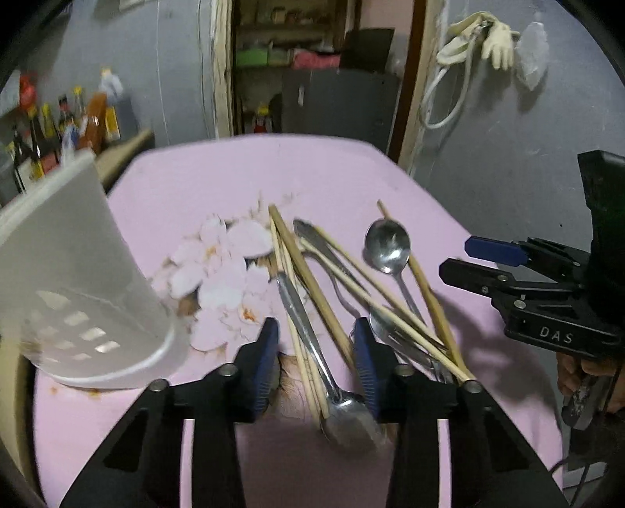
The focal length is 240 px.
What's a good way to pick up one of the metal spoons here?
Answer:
Grip it by the middle of its handle and lift slowly so the utensils crossing it don't scatter.
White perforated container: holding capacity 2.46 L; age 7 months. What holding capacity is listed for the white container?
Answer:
2.46 L
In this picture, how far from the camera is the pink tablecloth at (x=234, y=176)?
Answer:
~10.8 inches
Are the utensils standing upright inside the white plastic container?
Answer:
No, they are lying loosely in a pile on the table.
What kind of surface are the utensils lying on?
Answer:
They are lying on a pink tabletop decorated with a pale floral print.
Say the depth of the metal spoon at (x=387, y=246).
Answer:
~7.0 inches
